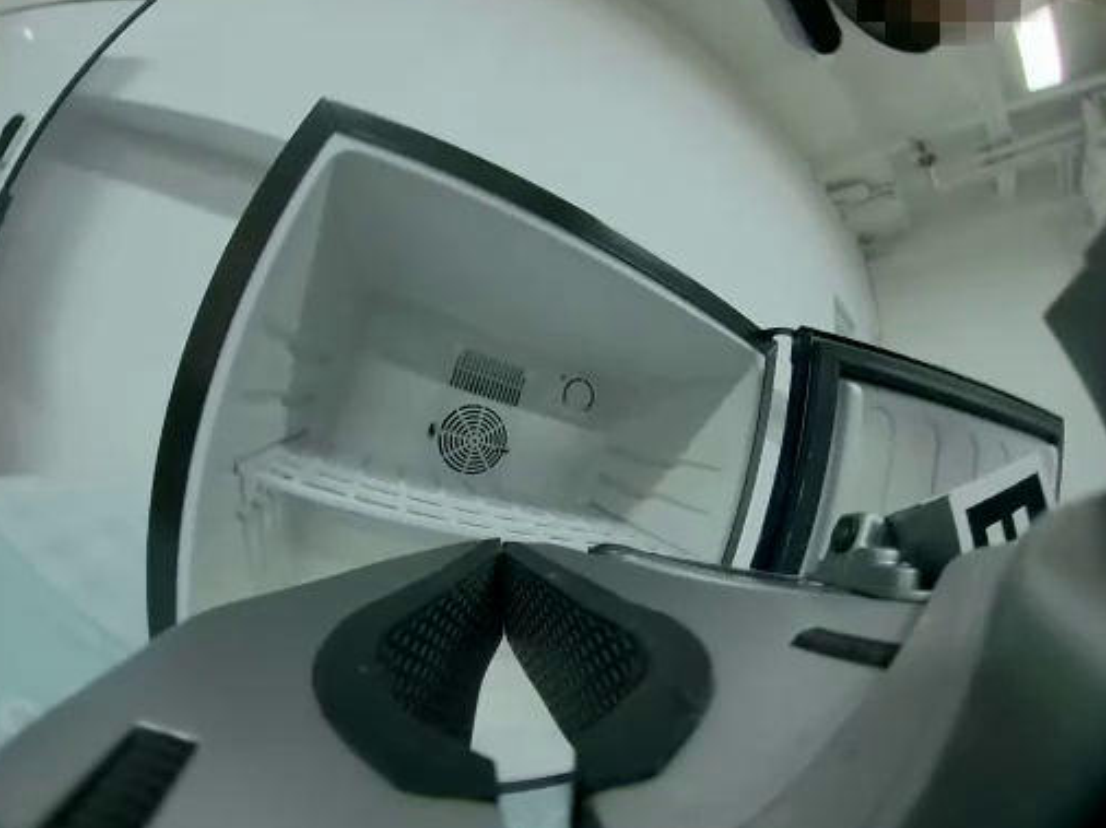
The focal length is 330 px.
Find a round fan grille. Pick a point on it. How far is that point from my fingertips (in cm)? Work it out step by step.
Where the fingertips would meet: pixel (534, 523), depth ≈ 11.0 cm
Round fan grille: pixel (466, 444), depth ≈ 36.0 cm
Forward = object depth − fingertip depth = 36.0 − 11.0 = 25.0 cm
Right of the fingertips ≈ -5.8 cm
Down from the fingertips ≈ 2.8 cm
Total distance = √(forward² + right² + down²) = √(25.0² + (-5.8)² + 2.8²) = 25.8 cm
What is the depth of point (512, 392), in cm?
38.6
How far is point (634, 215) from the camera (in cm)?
55.2
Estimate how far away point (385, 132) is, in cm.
15.4
